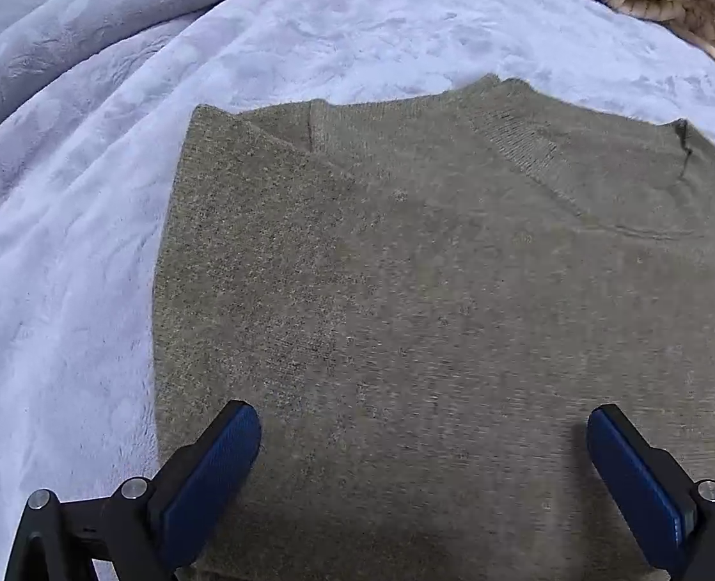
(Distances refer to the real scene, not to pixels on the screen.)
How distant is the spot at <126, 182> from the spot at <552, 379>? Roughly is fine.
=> The distance is about 20 centimeters.
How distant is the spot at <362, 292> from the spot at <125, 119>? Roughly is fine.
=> The distance is about 19 centimeters.
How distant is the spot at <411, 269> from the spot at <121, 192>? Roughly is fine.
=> The distance is about 14 centimeters.
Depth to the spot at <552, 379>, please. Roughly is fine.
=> Maybe 12 centimeters.
